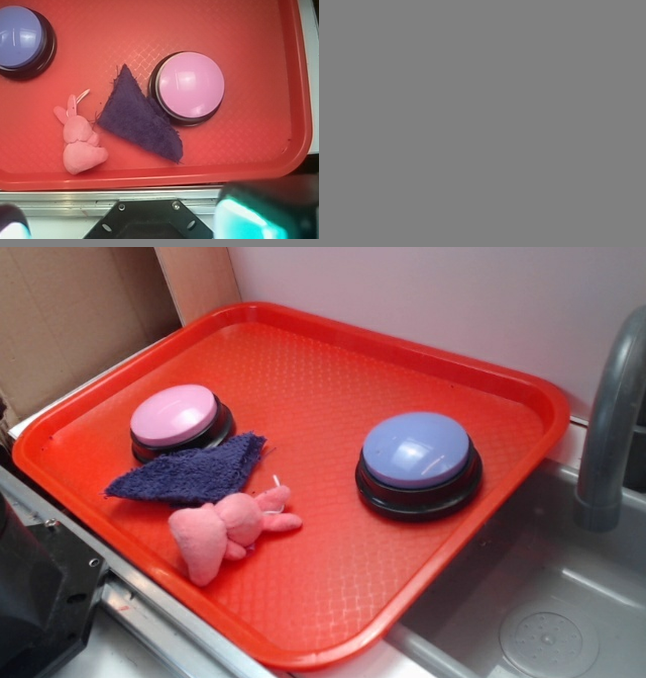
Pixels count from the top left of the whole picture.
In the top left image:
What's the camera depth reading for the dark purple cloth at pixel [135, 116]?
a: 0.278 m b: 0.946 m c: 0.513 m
a
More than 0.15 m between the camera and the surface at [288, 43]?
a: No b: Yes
b
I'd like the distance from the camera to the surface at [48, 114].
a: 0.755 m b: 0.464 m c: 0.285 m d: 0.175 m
c
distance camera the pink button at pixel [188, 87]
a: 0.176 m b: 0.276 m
b
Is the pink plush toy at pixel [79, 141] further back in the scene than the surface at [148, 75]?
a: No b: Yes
a
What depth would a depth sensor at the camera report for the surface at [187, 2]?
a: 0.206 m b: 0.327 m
b
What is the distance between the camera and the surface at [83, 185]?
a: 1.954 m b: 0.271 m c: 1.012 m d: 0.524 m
b
